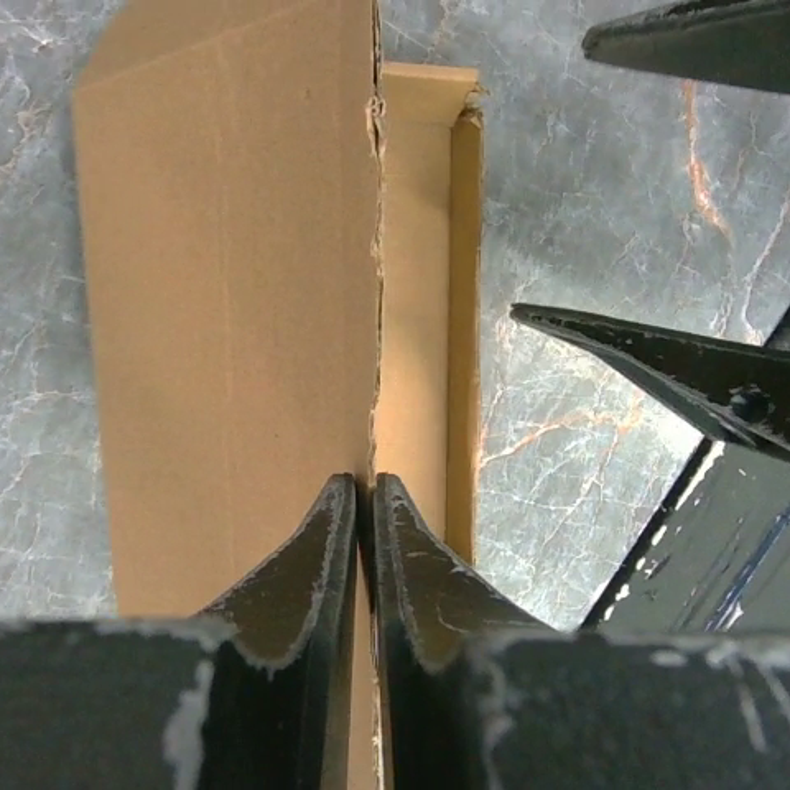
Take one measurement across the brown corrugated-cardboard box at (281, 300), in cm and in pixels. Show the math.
Actual size ≈ 15.0 cm
Opposite edges: (91, 311), (476, 290)
Apparent size = √((476 − 91)² + (311 − 290)²) = 386 px
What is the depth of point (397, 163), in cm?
28.6
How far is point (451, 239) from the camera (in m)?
0.296
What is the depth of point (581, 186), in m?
0.307
